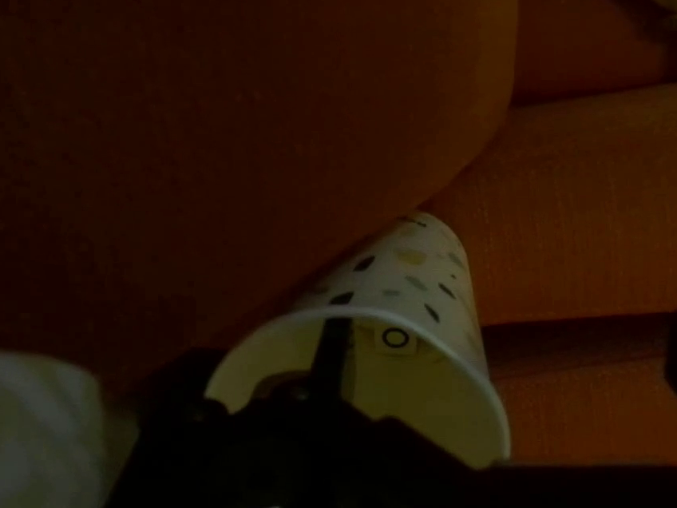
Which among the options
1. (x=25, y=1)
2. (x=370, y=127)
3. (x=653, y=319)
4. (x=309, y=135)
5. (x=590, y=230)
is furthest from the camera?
(x=653, y=319)

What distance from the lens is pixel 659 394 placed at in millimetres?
254

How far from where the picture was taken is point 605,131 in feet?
0.81

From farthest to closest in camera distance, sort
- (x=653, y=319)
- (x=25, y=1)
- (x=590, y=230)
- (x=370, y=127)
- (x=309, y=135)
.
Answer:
1. (x=653, y=319)
2. (x=590, y=230)
3. (x=370, y=127)
4. (x=309, y=135)
5. (x=25, y=1)

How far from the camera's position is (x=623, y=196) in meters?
0.23

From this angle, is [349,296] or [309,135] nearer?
[309,135]

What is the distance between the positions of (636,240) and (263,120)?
0.597 feet

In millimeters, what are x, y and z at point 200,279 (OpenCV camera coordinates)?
(-28, 5, 122)

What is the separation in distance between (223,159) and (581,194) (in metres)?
0.17

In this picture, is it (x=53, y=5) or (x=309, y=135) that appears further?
(x=309, y=135)

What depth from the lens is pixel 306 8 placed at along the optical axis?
0.407ft

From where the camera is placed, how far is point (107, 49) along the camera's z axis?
0.09 metres

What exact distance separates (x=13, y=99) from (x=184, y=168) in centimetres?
3.0

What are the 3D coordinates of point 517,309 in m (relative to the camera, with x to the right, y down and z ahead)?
(0.083, 0.026, 0.263)

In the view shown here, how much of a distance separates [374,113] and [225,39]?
0.06 m

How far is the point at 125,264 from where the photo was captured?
106 mm

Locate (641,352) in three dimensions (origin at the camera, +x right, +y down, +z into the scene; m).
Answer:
(0.140, 0.046, 0.258)

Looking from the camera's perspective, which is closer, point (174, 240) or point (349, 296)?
point (174, 240)

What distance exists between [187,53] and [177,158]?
18mm

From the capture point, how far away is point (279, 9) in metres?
0.12

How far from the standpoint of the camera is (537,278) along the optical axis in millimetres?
252

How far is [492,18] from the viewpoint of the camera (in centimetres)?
24.0

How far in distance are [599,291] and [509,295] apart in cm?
3.9
